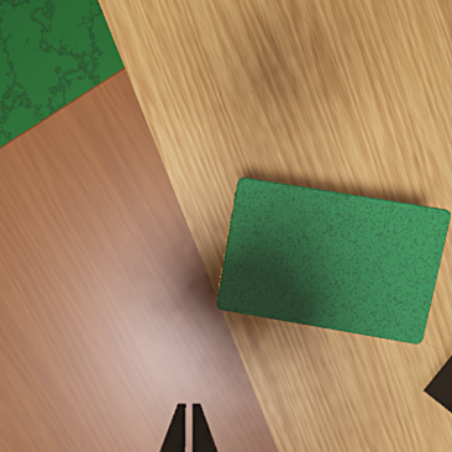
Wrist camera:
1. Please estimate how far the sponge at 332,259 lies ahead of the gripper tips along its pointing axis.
Roughly 57 mm ahead of the tips.
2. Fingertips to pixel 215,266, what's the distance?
102 mm.
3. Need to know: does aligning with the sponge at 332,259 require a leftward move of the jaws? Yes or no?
No.
